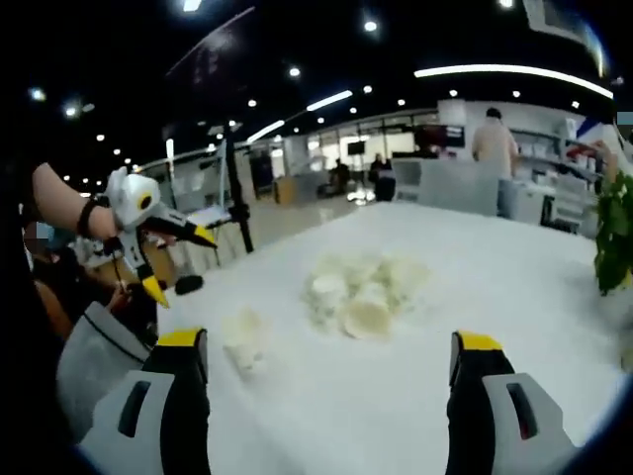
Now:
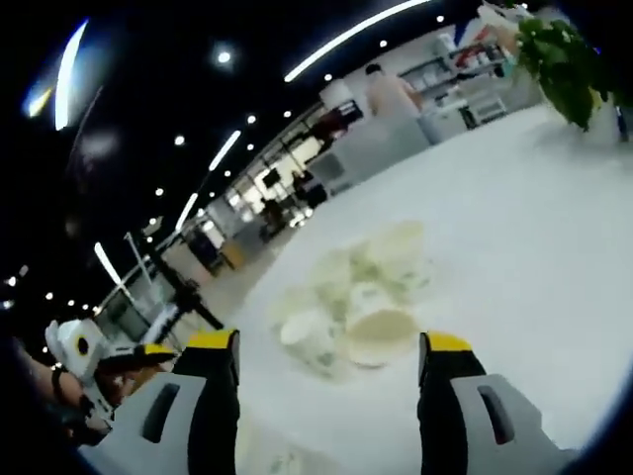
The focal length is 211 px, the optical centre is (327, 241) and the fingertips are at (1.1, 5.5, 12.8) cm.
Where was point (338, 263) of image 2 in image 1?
[370, 262]
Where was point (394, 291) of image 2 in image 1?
[390, 301]
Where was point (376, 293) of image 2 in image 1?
[381, 295]
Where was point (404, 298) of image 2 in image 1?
[393, 309]
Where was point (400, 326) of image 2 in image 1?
[380, 323]
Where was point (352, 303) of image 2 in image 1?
[364, 291]
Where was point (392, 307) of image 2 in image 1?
[386, 308]
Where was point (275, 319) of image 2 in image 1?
[311, 270]
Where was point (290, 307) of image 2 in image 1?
[326, 270]
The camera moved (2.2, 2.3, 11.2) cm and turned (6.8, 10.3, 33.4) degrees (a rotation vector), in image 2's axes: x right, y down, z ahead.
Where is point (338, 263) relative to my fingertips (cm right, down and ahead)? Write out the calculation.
Same point in image 1: (370, 262)
Lens distortion: small
With the camera's turn undone = (370, 262) rotated by (-6.8, -10.3, -33.4) degrees = (345, 269)
Shift in x = 345 − 338 = 7 px, too small to triangulate
Estimated depth ≈ 27.6 cm
Right of the camera = (x − centre x) × depth / focal length = (338 − 327) × 27.6 / 211 = 1.4 cm
Down from the camera = (y − centre y) × depth / focal length = (263 − 241) × 27.6 / 211 = 2.9 cm
From the fingertips = (right, down, depth) − fingertips = (1.4, 2.9, 27.6) − (1.1, 5.5, 12.8) = (0.3, -2.6, 14.8) cm
Would closing now pinch that exact spot? no
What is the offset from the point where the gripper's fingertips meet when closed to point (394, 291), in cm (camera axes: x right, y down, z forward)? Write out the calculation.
Same point in image 1: (390, 301)
Lens distortion: too large to triangulate
Estimated depth ≈ 22.7 cm
Right of the camera ≈ 7.6 cm
Down from the camera ≈ 5.7 cm
From the fingertips = (right, down, depth) − fingertips = (7.6, 5.7, 22.7) − (1.1, 5.5, 12.8) = (6.5, 0.2, 9.9) cm
Would closing now pinch that exact spot? no
